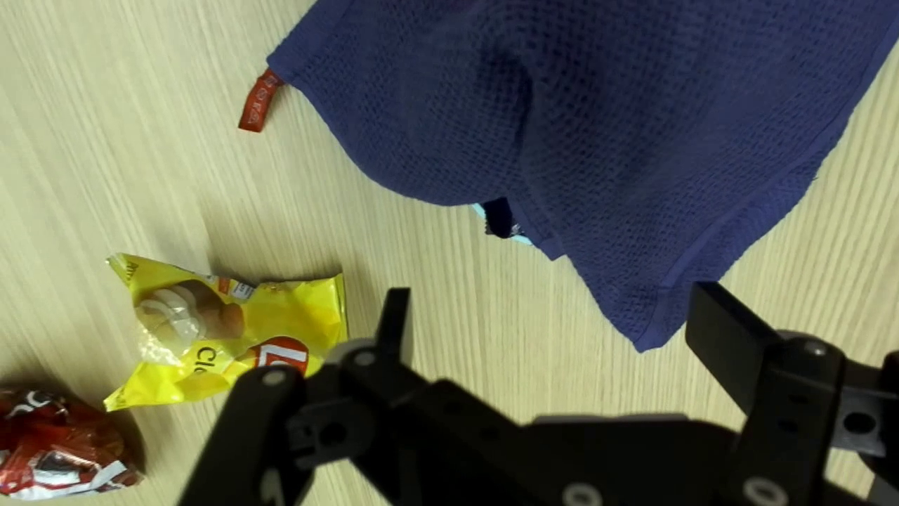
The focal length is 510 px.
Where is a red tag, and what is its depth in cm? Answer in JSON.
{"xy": [260, 95], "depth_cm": 29.0}
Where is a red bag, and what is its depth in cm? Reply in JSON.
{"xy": [64, 454], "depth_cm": 39.0}
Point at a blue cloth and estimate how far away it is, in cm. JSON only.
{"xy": [641, 114], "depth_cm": 18.2}
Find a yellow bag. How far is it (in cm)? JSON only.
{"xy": [222, 325], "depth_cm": 30.9}
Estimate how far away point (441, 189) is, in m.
0.24
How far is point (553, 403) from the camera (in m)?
0.38
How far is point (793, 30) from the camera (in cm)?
19.1
